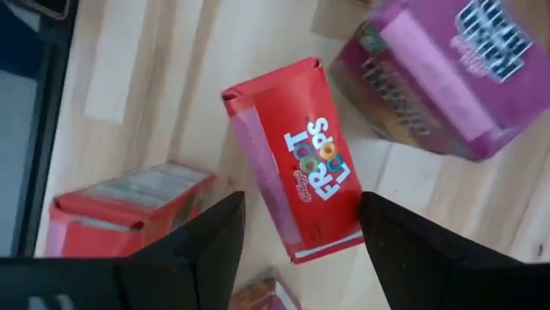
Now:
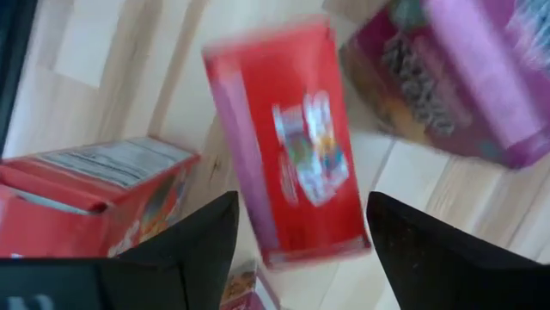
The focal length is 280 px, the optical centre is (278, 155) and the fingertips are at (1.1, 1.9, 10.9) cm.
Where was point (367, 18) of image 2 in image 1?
[348, 40]
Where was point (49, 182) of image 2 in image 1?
[98, 208]
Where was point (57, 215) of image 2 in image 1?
[106, 234]
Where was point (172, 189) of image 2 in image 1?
[194, 207]
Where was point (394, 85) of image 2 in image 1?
[377, 98]
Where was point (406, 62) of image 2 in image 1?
[381, 80]
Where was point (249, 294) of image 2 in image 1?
[271, 296]
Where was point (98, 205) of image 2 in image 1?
[137, 223]
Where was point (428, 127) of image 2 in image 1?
[410, 131]
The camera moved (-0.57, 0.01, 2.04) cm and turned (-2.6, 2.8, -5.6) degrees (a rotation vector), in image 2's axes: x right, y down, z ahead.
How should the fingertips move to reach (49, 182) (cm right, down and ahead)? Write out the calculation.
Same point in image 1: (98, 208)
Lens distortion: small
Corrected for the turn = (98, 208) rotated by (2.6, -2.8, 5.6) degrees = (75, 178)
Parallax in x = 75 - 49 = 26 px
Pixels from centre = 75 - 278 = -203 px
Depth = (focal length × move right - pixels from centre × move ahead) / parallax = (280 × (-0.57) - (-203) × 2.04) / 26 = (-159.6 - (-414.12)) / 26 = 254.52 / 26 = 9.8 cm
Right of the camera = (x - centre x) × depth / focal length = (49 - 278) × 9.8 / 280 = -8.0 cm
Down from the camera = (y - centre y) × depth / focal length = (182 - 155) × 9.8 / 280 = 0.9 cm
Offset = (right, down, depth) - fingertips = (-8.0, 0.9, 9.8) - (1.1, 1.9, 10.9) = (-9.1, -1.0, -1.1) cm
Would closing now pinch that exact spot? no
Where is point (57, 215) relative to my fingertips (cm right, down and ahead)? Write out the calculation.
Same point in image 1: (106, 234)
Lens distortion: small
Corrected for the turn = (106, 234) rotated by (2.6, -2.8, 5.6) degrees = (82, 205)
Parallax in x = 82 - 57 = 25 px
Pixels from centre = 82 - 278 = -196 px
Depth = (focal length × move right - pixels from centre × move ahead) / parallax = (280 × (-0.57) - (-196) × 2.04) / 25 = (-159.6 - (-399.84)) / 25 = 240.24 / 25 = 9.6 cm
Right of the camera = (x - centre x) × depth / focal length = (57 - 278) × 9.6 / 280 = -7.6 cm
Down from the camera = (y - centre y) × depth / focal length = (215 - 155) × 9.6 / 280 = 2.1 cm
Offset = (right, down, depth) - fingertips = (-7.6, 2.1, 9.6) - (1.1, 1.9, 10.9) = (-8.7, 0.2, -1.3) cm
Would closing now pinch that exact spot? no
